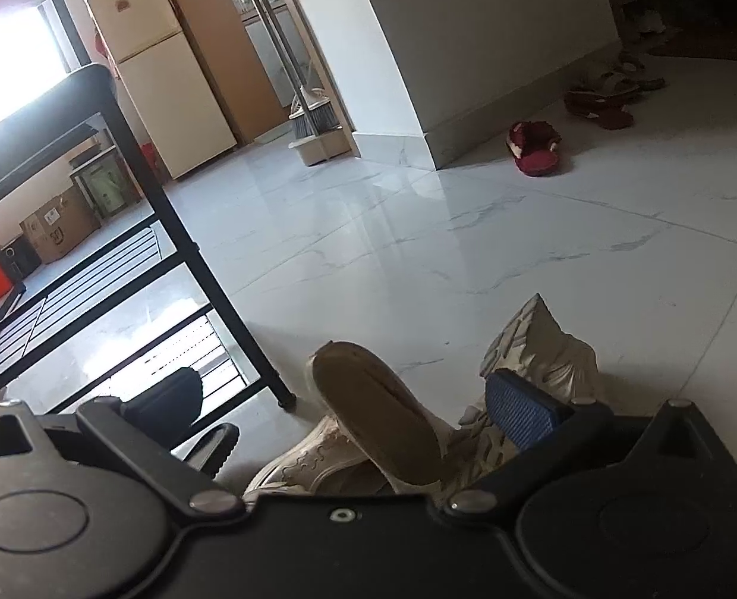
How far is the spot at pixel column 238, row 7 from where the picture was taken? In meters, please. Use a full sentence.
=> From where the picture was taken, the spot at pixel column 238, row 7 is about 2.235 m away.
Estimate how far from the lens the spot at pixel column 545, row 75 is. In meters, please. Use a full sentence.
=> In this image, the depth of the spot at pixel column 545, row 75 is roughly 1.091 m.
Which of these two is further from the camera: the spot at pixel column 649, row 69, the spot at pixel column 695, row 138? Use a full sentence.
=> Looking at the spot at pixel column 649, row 69 and the spot at pixel column 695, row 138, the one further back is the spot at pixel column 649, row 69.
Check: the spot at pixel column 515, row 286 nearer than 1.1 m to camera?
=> Yes.
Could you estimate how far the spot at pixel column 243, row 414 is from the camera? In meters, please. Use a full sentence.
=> The distance from the camera to the spot at pixel column 243, row 414 is 0.595 m.
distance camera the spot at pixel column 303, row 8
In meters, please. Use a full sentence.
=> The camera sees the spot at pixel column 303, row 8 at a depth of 1.058 m.
